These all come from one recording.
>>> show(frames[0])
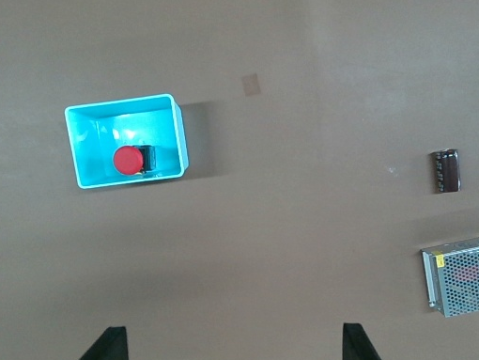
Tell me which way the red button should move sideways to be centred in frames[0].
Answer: right
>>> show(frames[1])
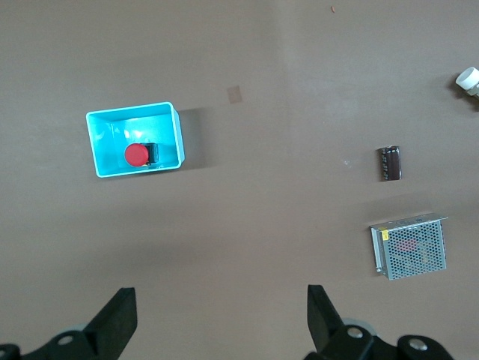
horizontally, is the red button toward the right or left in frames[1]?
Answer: left
